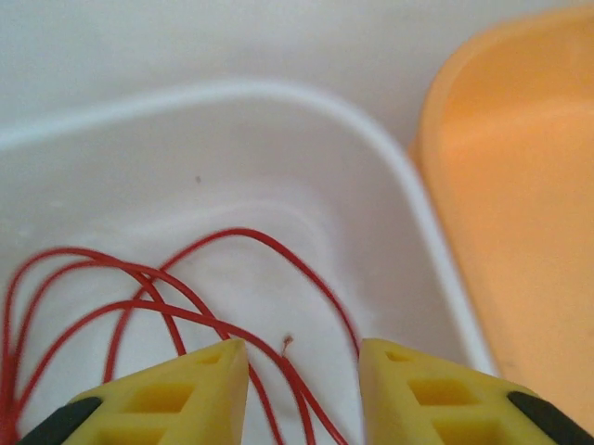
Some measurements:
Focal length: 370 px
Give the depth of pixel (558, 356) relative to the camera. 6.2 inches
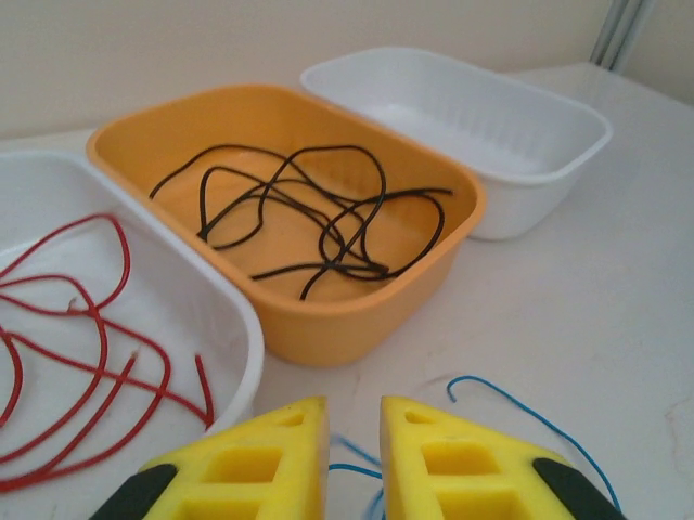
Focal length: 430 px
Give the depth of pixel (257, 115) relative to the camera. 14.2 inches
